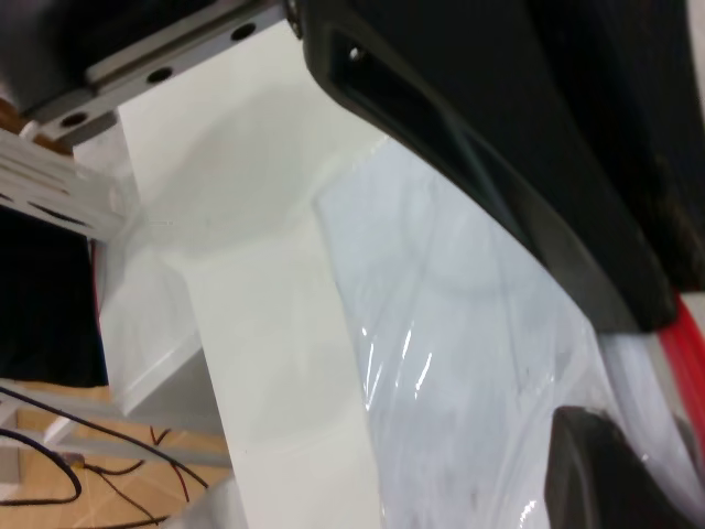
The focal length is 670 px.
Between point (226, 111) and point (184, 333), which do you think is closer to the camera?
point (226, 111)

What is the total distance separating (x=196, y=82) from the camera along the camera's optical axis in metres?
0.54

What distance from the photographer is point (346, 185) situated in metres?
0.40

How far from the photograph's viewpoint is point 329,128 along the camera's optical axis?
1.378 ft

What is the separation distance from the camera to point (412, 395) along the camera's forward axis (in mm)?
330

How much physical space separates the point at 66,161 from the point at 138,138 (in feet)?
1.66

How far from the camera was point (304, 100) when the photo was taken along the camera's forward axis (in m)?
0.44

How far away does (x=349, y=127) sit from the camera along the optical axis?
408 millimetres

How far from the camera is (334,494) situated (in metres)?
0.35

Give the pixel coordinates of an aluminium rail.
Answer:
(165, 62)

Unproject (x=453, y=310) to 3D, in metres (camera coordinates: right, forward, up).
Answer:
(0.052, 0.326, -0.020)

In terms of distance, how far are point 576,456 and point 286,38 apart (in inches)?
16.67

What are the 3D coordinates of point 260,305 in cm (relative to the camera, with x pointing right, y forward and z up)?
(-5.4, 42.1, -2.2)

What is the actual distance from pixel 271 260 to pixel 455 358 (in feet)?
0.50

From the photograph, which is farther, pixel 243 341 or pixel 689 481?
pixel 243 341

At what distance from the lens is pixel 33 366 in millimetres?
1006

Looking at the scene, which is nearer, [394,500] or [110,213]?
[394,500]

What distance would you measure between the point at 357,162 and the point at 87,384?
82.4 cm
